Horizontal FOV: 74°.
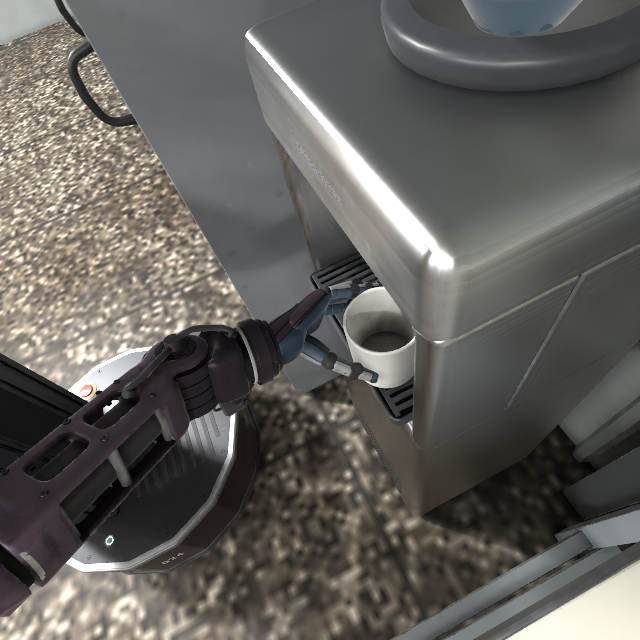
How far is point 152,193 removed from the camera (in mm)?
1849

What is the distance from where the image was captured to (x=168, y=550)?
0.85 metres

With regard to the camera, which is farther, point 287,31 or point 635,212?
point 287,31

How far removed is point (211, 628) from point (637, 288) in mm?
1092

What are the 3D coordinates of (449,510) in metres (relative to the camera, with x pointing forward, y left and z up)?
(1.011, -0.310, -0.456)

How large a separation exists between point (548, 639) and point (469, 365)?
0.17 metres

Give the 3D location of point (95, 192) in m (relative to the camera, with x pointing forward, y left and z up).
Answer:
(1.927, 1.026, 0.582)

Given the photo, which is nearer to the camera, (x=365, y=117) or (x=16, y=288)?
(x=365, y=117)

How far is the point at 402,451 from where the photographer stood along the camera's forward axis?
1.968 feet

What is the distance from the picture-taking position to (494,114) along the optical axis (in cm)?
23.8

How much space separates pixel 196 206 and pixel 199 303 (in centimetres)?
90.9

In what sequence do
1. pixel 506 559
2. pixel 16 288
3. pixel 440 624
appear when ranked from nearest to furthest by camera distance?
pixel 440 624 < pixel 506 559 < pixel 16 288

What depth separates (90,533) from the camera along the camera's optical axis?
29.2 centimetres

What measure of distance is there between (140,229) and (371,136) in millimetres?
1699

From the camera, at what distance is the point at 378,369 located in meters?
0.43

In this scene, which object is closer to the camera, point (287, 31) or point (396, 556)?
point (287, 31)

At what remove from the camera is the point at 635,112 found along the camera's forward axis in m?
0.22

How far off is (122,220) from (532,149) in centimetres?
186.4

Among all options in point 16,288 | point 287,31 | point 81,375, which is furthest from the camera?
point 16,288

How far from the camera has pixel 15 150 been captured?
7.376ft

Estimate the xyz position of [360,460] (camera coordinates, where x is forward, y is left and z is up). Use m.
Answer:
(1.107, -0.106, -0.369)

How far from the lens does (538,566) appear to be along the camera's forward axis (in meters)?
0.78

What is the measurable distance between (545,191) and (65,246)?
1.97m
